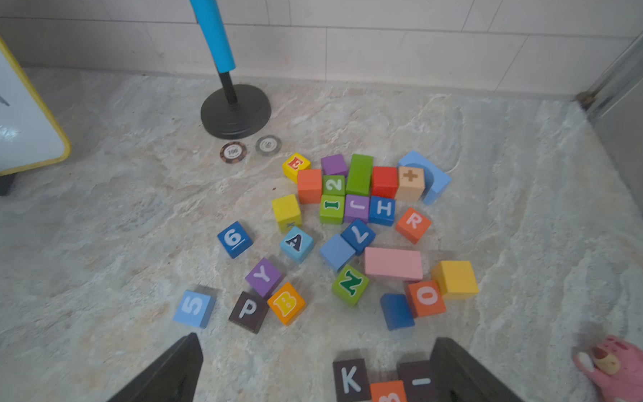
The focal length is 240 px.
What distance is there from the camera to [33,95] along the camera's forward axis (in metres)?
0.300

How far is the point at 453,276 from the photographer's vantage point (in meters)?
0.245

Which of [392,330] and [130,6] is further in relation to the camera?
[130,6]

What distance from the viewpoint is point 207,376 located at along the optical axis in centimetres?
22.8

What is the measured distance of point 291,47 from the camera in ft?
1.495

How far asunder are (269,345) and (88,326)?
203 mm

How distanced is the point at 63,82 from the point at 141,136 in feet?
0.893

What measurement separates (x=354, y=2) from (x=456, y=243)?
369mm

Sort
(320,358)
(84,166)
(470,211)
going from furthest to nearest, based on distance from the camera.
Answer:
1. (84,166)
2. (470,211)
3. (320,358)

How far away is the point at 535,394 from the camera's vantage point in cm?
21.9

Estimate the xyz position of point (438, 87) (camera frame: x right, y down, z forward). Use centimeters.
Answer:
(21.6, -19.4, 46.2)

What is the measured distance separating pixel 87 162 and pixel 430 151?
0.537 metres

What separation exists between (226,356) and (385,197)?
0.249m

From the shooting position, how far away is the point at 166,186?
35.0cm

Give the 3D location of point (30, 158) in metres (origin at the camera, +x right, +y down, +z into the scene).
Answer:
(-0.415, -0.057, 0.334)

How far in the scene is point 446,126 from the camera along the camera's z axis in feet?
1.309

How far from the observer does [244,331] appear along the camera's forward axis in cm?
24.8

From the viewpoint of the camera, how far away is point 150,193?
0.343m

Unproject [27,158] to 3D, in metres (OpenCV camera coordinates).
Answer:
(-0.419, -0.057, 0.333)

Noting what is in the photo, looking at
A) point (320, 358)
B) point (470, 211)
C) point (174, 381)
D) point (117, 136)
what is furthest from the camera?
point (117, 136)

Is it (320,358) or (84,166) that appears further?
(84,166)

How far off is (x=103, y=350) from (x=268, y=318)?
17.4 cm

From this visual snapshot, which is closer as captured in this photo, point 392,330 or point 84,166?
point 392,330
